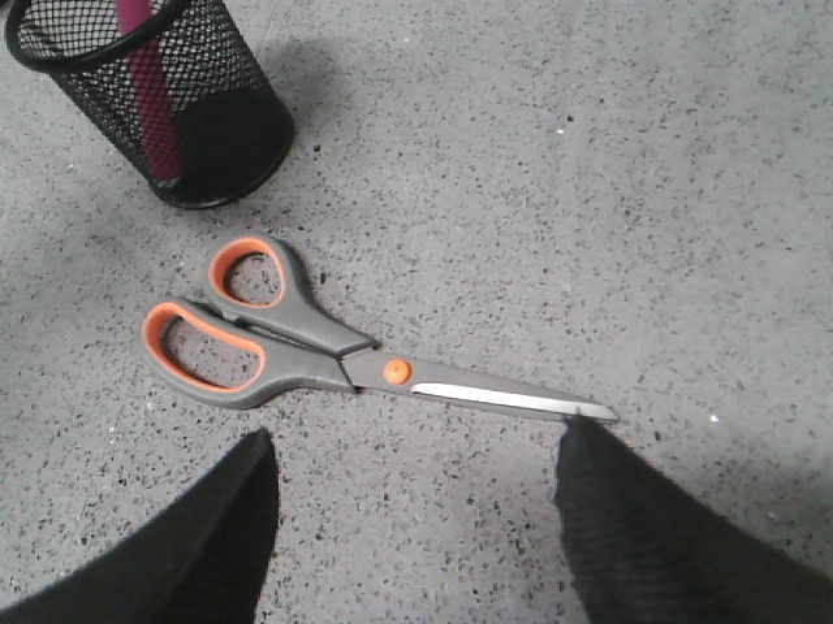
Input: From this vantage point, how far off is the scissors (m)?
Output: 0.256
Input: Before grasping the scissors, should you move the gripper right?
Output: no
